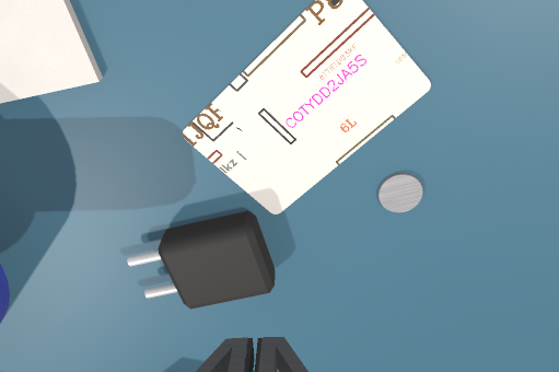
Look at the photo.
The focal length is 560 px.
**Along the gripper's forward direction, how far do the fingertips have left to the surface at 143,357?**
roughly 12.3 cm

**For alignment with the card, would you move the gripper left or right?**
right

**The charger, relative to the gripper: left side or right side?**
left

**teleop check: sideways distance from claw to the tile at 22,33?**
8.7 cm to the left

**What's the lateral misalignment of the coin relative to the jaws?**
5.2 cm to the right

**Would you say the end effector should go up or down, in its camera view, to point directly at the surface at 143,357?**
down

